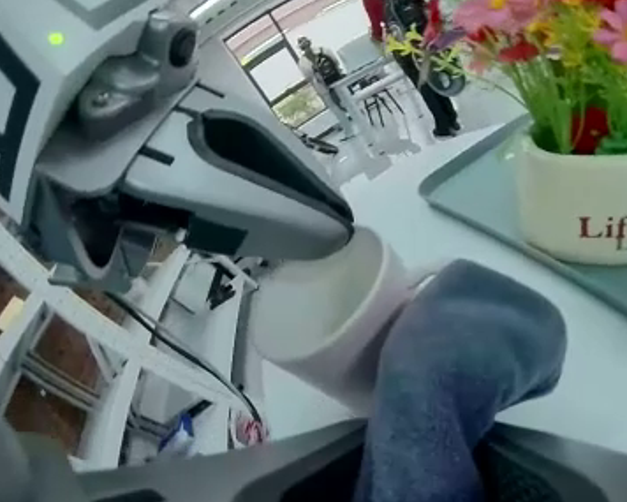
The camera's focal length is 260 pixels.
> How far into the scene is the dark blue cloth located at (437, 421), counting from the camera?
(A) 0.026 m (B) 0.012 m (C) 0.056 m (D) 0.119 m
(C)
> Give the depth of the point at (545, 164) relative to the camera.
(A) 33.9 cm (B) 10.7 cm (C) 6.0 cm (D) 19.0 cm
(B)
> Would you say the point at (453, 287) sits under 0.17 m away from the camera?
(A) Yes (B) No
(A)
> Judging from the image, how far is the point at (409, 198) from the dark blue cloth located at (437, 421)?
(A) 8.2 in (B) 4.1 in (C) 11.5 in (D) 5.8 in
(C)
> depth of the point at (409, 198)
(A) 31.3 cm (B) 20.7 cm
(A)
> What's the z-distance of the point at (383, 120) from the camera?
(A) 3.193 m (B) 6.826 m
(A)
